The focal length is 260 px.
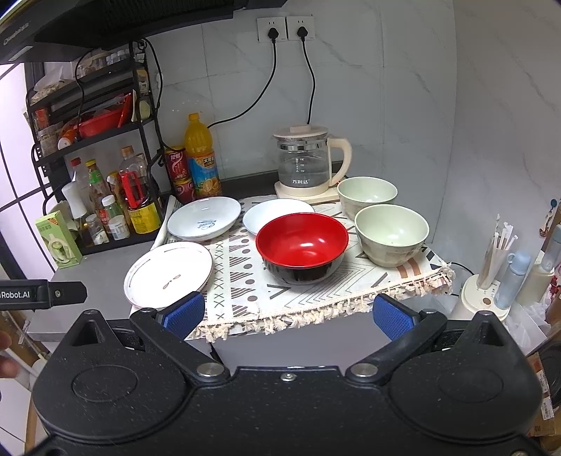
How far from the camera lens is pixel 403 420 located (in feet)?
0.125

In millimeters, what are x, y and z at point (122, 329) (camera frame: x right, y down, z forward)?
(-60, 35, 76)

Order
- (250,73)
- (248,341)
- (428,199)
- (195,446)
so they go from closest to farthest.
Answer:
(195,446), (248,341), (250,73), (428,199)

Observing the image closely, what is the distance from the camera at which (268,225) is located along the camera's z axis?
500 mm

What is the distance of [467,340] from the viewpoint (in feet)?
0.202

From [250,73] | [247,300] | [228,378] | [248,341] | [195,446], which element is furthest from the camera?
[250,73]

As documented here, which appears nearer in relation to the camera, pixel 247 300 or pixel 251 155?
pixel 247 300

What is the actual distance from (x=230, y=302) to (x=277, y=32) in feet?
2.375

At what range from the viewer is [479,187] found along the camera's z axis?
2.772 feet

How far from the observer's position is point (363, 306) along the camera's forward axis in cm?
44.7

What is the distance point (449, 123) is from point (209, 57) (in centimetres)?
95.8

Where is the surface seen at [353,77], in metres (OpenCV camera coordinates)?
(0.212, -0.501, 0.724)

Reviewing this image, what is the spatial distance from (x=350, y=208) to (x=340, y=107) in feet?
1.303

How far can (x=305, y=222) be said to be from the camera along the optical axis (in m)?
0.525

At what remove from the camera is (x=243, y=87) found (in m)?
0.676

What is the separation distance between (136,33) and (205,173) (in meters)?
0.457

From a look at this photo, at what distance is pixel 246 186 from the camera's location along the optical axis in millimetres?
811

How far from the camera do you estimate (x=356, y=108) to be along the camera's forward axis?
2.583 feet

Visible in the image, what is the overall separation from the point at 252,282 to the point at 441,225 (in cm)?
106.6

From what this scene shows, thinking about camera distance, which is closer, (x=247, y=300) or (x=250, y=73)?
(x=247, y=300)

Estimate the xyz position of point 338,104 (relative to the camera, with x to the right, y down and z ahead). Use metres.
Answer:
(0.165, -0.412, 0.767)

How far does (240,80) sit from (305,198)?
39.9 centimetres
